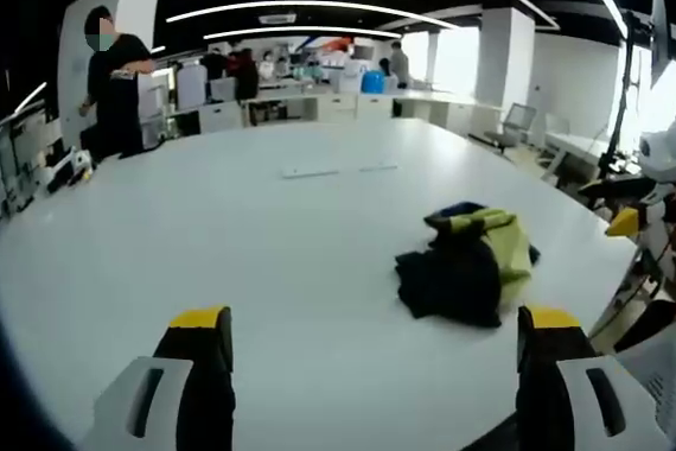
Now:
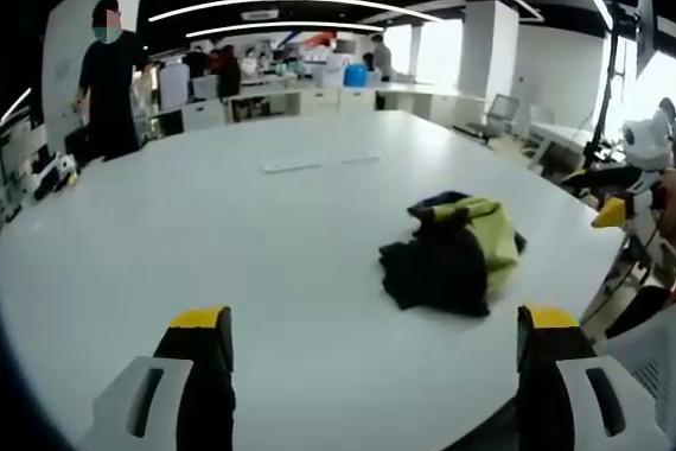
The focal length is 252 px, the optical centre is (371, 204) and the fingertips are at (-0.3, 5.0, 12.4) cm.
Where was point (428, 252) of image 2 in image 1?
[443, 263]
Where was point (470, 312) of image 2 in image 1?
[483, 324]
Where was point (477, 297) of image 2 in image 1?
[490, 308]
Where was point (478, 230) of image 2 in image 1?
[493, 242]
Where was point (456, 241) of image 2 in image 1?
[471, 252]
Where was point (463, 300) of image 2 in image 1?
[476, 312]
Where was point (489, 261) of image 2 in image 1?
[503, 273]
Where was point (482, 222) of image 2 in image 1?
[497, 234]
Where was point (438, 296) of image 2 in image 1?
[452, 306]
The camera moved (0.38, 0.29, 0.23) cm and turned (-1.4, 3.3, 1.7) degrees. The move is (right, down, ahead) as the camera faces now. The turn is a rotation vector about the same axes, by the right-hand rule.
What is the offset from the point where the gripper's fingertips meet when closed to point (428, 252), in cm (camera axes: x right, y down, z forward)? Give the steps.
Match in image 1: (443, 263)
Lens distortion: small
Without the rotation = (443, 263) rotated by (1.4, -3.3, -1.7) degrees = (429, 254)
Disparity in y = 254 − 252 = 2 px, too small to triangulate
Depth by eye ≈ 30.9 cm
Right of the camera ≈ 7.2 cm
Down from the camera ≈ 6.1 cm
From the fingertips = (right, down, depth) − fingertips = (7.2, 6.1, 30.9) − (-0.3, 5.0, 12.4) = (7.5, 1.1, 18.5) cm
If I closed now, would that point be between the fingertips? no
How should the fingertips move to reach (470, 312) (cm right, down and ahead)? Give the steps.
Match in image 1: (483, 324)
Lens distortion: too large to triangulate
Depth by eye ≈ 26.1 cm
Right of the camera ≈ 11.6 cm
Down from the camera ≈ 12.7 cm
From the fingertips = (right, down, depth) − fingertips = (11.6, 12.7, 26.1) − (-0.3, 5.0, 12.4) = (11.9, 7.7, 13.7) cm
If I closed now, would that point be between the fingertips? no
